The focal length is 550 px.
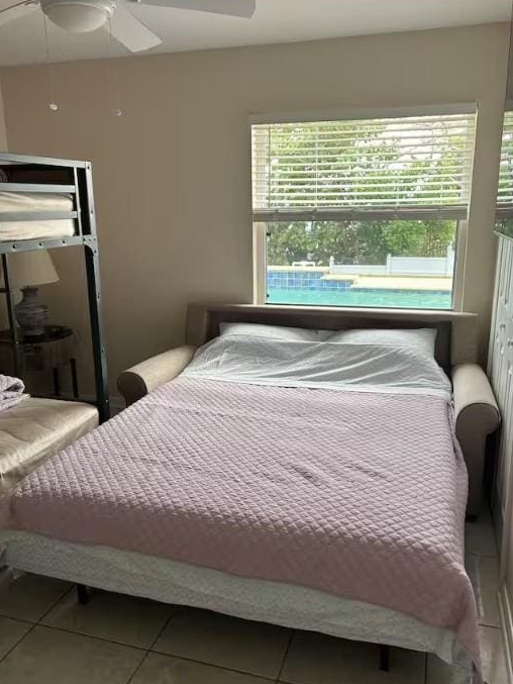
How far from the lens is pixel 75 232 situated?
9.29 ft

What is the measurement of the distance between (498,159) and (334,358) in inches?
56.1

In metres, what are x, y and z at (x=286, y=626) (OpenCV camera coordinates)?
(0.10, 0.95, 1.84)

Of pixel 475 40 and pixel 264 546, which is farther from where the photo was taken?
pixel 475 40

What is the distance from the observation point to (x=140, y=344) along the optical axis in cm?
394

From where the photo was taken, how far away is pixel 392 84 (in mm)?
3123

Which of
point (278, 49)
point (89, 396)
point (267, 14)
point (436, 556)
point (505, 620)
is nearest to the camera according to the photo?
point (436, 556)

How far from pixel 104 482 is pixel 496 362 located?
6.54 ft

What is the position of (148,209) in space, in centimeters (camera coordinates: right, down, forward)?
(-73, -89, 371)

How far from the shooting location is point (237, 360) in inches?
130

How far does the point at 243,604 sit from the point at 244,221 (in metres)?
2.39

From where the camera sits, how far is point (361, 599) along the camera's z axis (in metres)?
1.65

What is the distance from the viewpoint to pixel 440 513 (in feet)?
5.83

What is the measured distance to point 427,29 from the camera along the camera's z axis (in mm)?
3001

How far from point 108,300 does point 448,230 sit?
2.32 m

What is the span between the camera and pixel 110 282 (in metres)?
3.90

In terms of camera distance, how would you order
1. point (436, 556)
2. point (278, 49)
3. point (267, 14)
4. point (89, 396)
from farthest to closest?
point (89, 396) > point (278, 49) > point (267, 14) > point (436, 556)

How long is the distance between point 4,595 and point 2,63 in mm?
3268

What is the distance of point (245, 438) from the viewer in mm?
2341

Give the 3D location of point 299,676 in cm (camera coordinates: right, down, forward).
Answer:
(14, 109, 179)

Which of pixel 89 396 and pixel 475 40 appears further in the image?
pixel 89 396

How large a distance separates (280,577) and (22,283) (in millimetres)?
2641

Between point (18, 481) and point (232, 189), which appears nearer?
point (18, 481)
